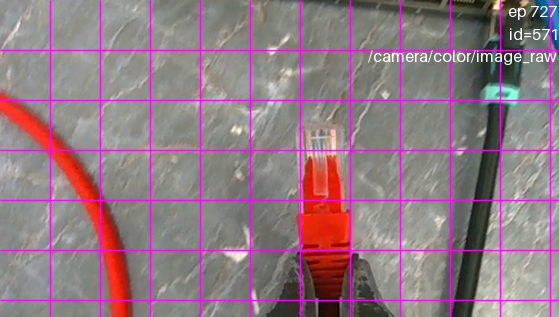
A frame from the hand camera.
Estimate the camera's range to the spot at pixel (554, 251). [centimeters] About 18 cm
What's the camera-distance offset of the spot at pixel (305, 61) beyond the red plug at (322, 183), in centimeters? About 6 cm
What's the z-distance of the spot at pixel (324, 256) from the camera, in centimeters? About 14 cm
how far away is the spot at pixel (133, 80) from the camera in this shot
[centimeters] About 20 cm
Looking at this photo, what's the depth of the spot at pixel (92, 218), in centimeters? About 19 cm
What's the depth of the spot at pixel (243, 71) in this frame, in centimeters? About 20 cm
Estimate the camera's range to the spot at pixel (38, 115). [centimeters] About 20 cm
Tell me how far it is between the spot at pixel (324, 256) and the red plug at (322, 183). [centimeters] About 2 cm
